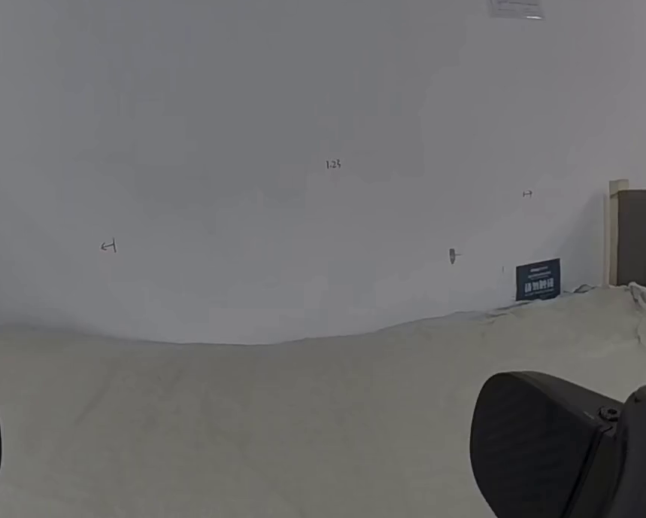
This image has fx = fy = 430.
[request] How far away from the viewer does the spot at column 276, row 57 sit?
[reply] Roughly 1.079 meters.
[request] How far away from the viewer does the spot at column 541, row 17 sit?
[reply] Roughly 1.171 meters.
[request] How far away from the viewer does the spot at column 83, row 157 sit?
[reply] Roughly 1.053 meters.
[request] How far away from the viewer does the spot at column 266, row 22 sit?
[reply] Roughly 1.057 meters.
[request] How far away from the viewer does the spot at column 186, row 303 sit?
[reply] Roughly 1.157 meters.
